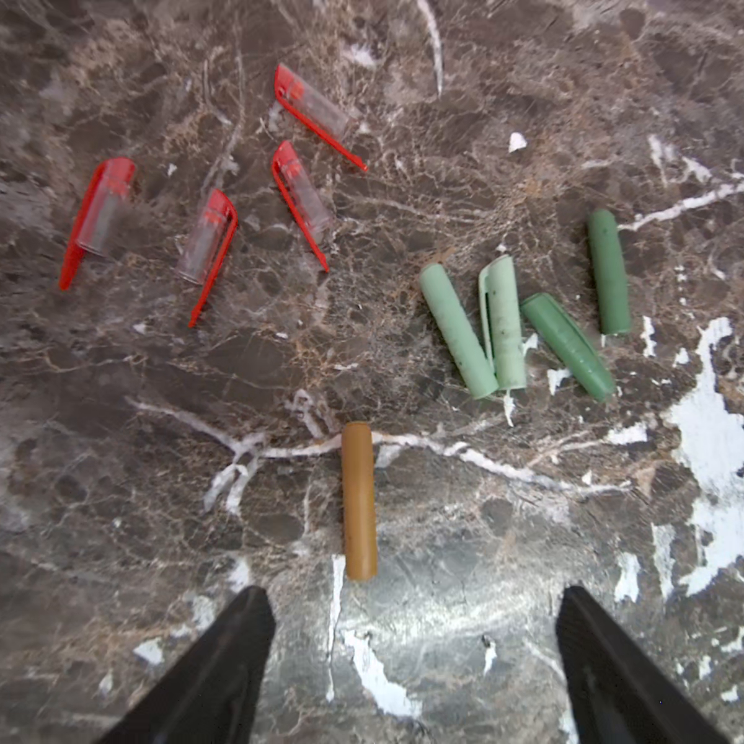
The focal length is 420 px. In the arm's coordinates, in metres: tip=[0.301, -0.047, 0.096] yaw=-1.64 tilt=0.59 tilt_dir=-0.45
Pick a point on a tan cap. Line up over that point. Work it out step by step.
Tan cap: at (359, 501)
Going straight down, the gripper lands at: (361, 522)
Error right in the picture ≈ -0.001 m
Error up in the picture ≈ 0.008 m
Picture right, in the arm's axes = (cos(yaw), sin(yaw)) = (cos(-1.64), sin(-1.64)) = (-0.069, -0.998)
Picture up, in the arm's axes = (-sin(yaw), cos(yaw)) = (0.998, -0.069)
Move = error right * picture right + error up * picture up = -0.001 * (-0.069, -0.998) + 0.008 * (0.998, -0.069) = (0.008, 0.000) m
New position = tip + move = (0.301, -0.047) + (0.008, 0.000) = (0.309, -0.047) m
Length of the move = sqrt(0.008^2 + 0.000^2) = 0.008 m
Lined up before the move (within 0.02 m)? 0.008 < 0.02, so yes
